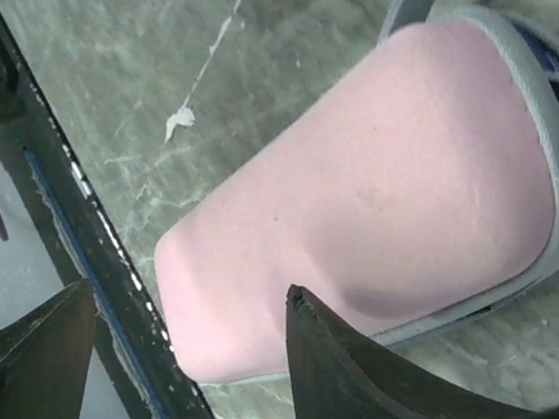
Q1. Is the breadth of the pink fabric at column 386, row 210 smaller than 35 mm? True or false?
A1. False.

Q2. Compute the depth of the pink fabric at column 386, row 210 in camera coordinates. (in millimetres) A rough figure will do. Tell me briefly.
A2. About 140 mm from the camera.

